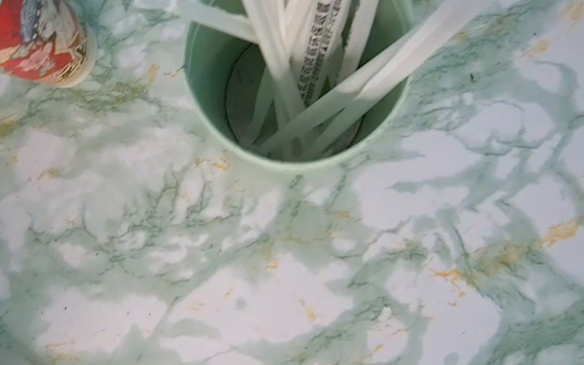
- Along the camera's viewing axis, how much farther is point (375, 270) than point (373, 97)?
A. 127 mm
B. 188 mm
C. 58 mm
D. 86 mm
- A
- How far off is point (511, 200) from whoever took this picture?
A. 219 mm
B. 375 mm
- B
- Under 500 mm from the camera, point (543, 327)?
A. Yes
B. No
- A
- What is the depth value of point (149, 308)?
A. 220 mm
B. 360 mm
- B
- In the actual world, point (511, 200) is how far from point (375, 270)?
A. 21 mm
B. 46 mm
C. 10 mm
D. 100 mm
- D
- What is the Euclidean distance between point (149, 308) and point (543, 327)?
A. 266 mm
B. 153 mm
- A
